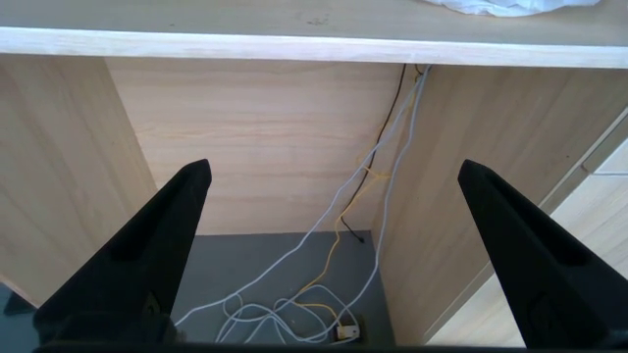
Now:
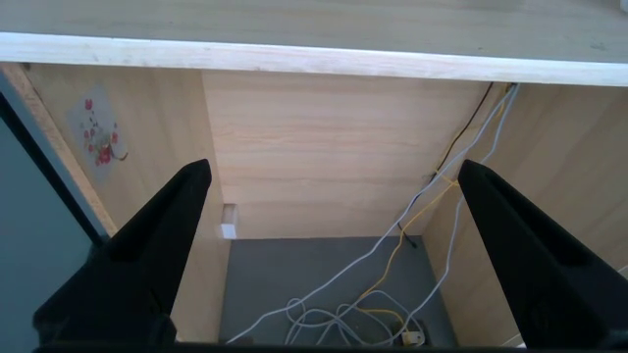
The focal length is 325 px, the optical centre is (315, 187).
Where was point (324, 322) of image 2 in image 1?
[259, 316]
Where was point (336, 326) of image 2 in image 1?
[271, 320]
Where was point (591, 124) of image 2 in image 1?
[473, 110]
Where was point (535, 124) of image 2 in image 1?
[438, 113]
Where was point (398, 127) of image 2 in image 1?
[319, 120]
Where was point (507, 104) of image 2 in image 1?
[417, 94]
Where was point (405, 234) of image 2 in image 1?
[350, 229]
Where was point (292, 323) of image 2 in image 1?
[227, 317]
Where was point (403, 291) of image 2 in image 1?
[344, 286]
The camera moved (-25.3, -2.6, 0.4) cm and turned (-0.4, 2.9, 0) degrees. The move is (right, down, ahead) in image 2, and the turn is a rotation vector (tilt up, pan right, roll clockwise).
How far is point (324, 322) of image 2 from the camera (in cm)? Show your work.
Same point in image 1: (259, 316)
Lens distortion: small
With the camera's turn undone = (259, 316) rotated by (0.4, -2.9, 0) degrees = (242, 315)
Shift in x = 242 - 324 = -82 px
Pixels from centre = 242 - 315 = -73 px
Depth = (focal length × move right - pixels from centre × move ahead) / shift = (325 × (-25.3) - (-73) × 0.4) / (-82) = (-8222.5 - (-29.2)) / (-82) = -8193.3 / (-82) = 99.9 cm
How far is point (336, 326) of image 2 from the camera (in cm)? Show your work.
Same point in image 1: (271, 320)
Lens distortion: small
With the camera's turn undone = (271, 320) rotated by (0.4, -2.9, 0) degrees = (254, 318)
Shift in x = 254 - 336 = -82 px
Pixels from centre = 254 - 315 = -61 px
Depth = (focal length × move right - pixels from centre × move ahead) / shift = (325 × (-25.3) - (-61) × 0.4) / (-82) = (-8222.5 - (-24.4)) / (-82) = -8198.1 / (-82) = 100.0 cm
